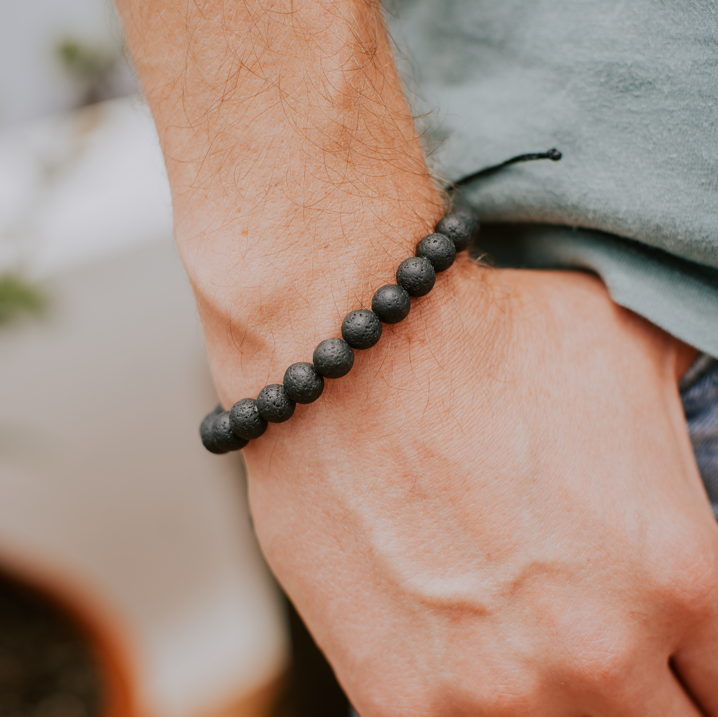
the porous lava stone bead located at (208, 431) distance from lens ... 16.7 centimeters.
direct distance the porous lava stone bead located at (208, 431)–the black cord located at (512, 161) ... 8.3 centimeters.
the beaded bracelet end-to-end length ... 6.5 centimeters.
